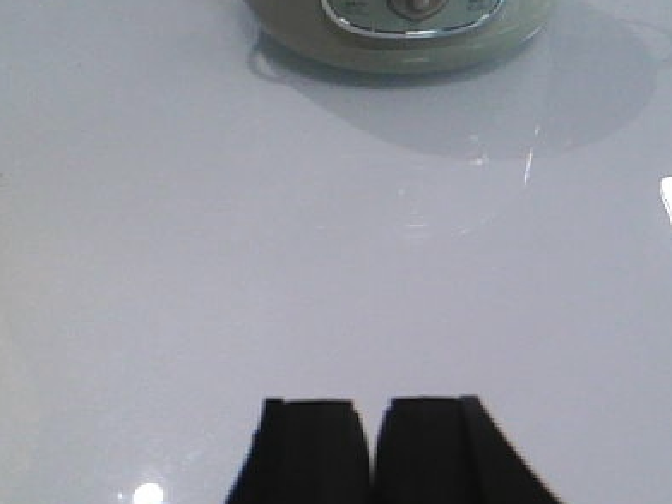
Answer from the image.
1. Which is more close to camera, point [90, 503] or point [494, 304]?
point [90, 503]
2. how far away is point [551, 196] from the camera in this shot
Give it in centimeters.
49.9
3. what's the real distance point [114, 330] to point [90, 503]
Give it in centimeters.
9.8
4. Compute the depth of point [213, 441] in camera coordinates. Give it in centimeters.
38.2
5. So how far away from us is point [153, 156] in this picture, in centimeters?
54.6
